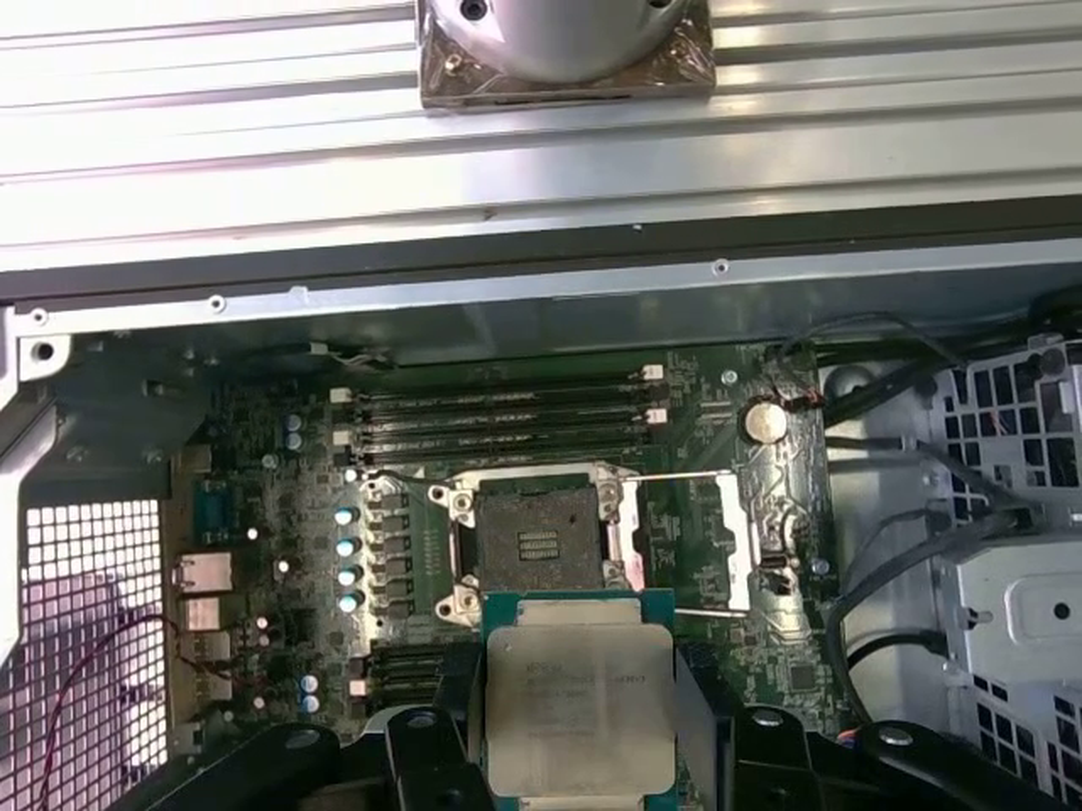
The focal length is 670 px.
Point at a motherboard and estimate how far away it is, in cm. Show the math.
Position in the image: (355, 506)
Opposite edges: (178, 567), (830, 537)
Size in pixels = sqrt((830 - 178)**2 + (567 - 537)**2) = 653 px
Physical size ~ 30.2 cm
Depth = focal length * physical size / size in pixels = 670 * 30.2 / 653 = 31.0 cm
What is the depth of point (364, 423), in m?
0.323
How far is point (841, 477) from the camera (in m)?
0.338
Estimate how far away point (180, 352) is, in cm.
25.8
